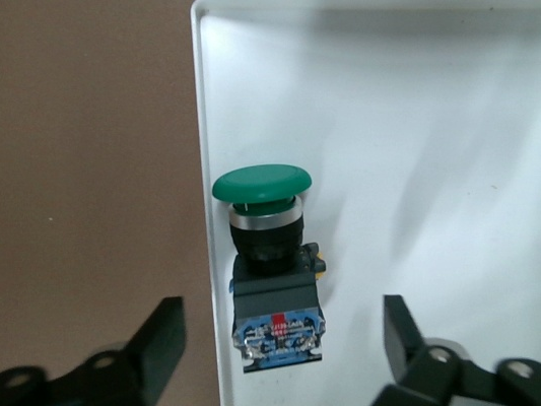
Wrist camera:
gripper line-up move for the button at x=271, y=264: 0.3 inches left; 0.4 inches up.
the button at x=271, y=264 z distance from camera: 7.3 inches.
